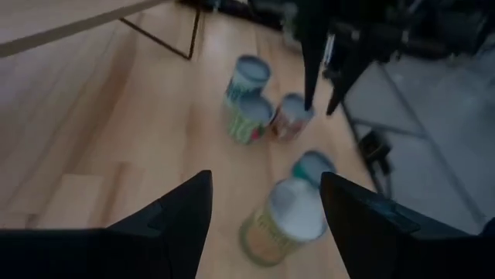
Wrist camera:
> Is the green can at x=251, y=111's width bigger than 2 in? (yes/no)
Yes
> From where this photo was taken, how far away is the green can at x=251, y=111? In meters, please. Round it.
Approximately 0.39 m.
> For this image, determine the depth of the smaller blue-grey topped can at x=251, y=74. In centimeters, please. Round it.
Somewhere near 41 cm.
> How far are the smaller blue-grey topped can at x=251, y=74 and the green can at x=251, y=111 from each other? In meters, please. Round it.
Straight line: 0.07 m.
